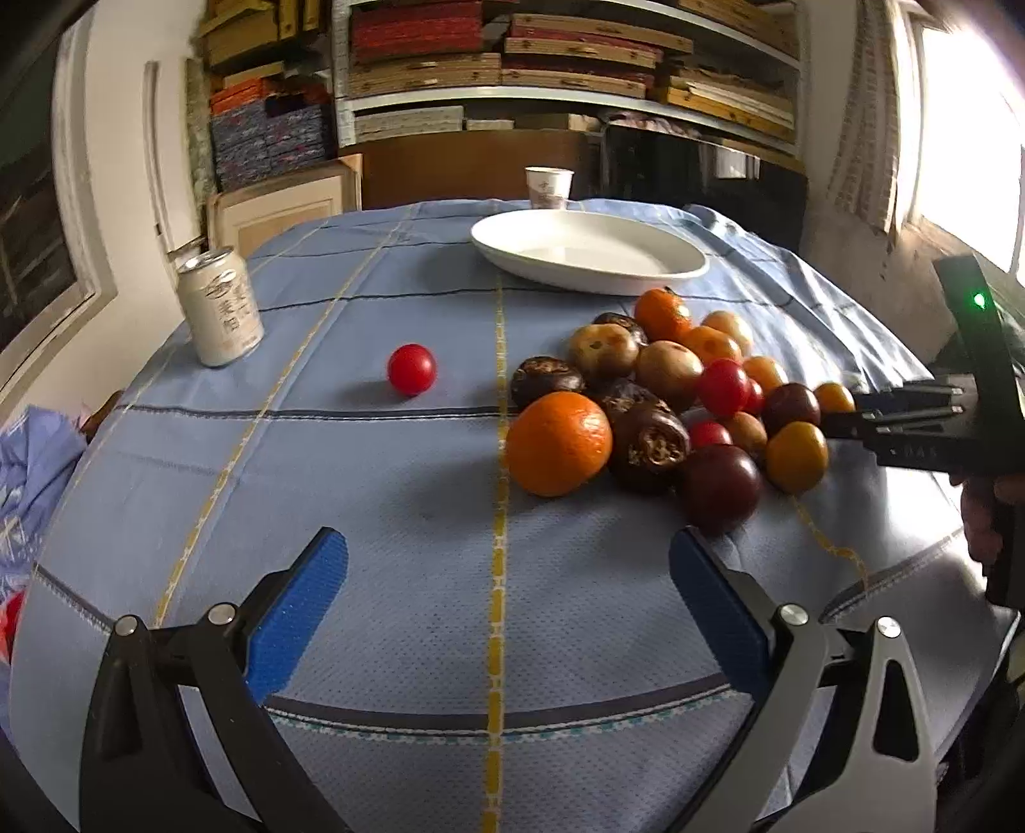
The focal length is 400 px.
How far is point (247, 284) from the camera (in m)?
0.258
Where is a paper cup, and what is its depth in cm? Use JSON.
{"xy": [546, 183], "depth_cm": 52.6}
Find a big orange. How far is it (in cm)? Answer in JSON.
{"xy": [560, 441], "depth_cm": 15.3}
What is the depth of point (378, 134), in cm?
109.3
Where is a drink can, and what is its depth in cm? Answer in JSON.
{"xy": [215, 290], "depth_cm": 22.7}
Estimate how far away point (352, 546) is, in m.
0.154
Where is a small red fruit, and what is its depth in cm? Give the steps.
Location: (410, 366)
Opposite edges: (411, 344), (411, 395)
Apparent span = 395 - 344 = 51 px
Physical span ≈ 3.0 cm
Depth = focal length · physical span / apparent span = 400 · 3.0 / 51 = 23.5 cm
